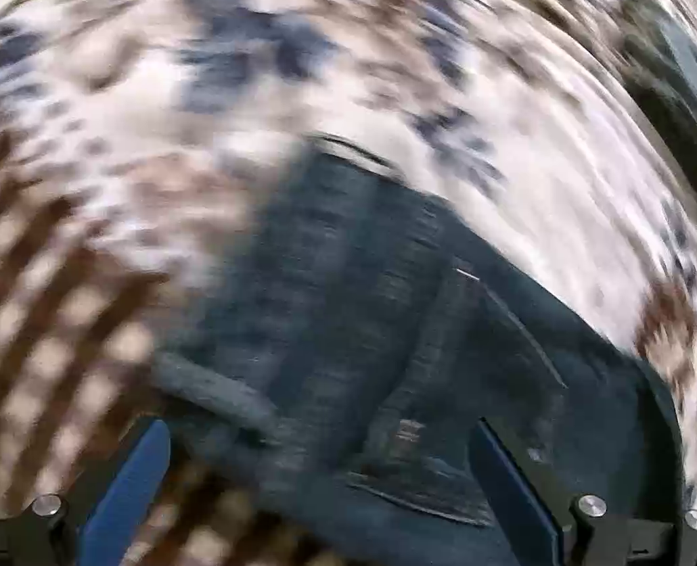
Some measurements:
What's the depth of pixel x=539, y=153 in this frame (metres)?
0.290 metres
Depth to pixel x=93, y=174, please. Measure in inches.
7.5 inches
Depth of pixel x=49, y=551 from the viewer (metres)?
0.048 metres
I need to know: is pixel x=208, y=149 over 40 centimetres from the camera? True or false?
False
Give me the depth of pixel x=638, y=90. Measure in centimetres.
36.1 centimetres
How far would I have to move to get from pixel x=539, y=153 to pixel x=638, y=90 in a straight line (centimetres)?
24.2 centimetres
